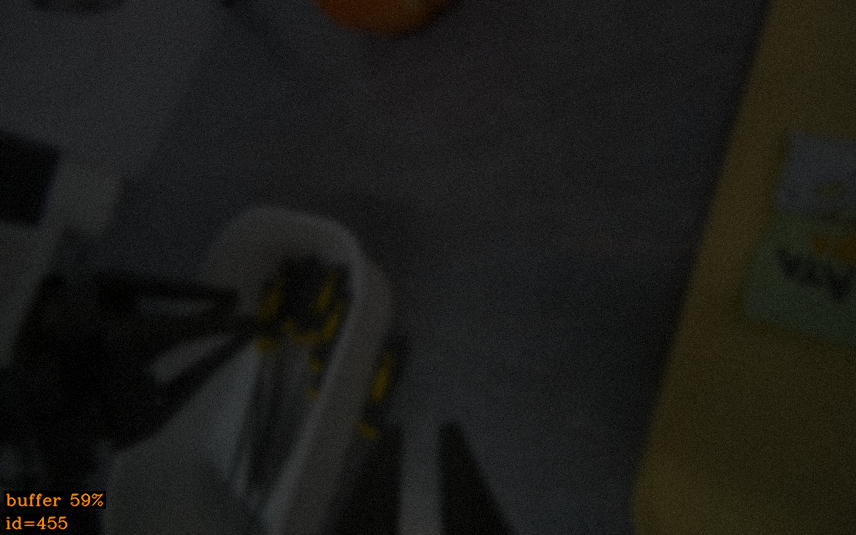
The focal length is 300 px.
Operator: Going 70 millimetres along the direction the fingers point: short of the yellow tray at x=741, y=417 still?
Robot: No
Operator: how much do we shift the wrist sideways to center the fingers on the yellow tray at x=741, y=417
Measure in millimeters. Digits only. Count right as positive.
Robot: 152
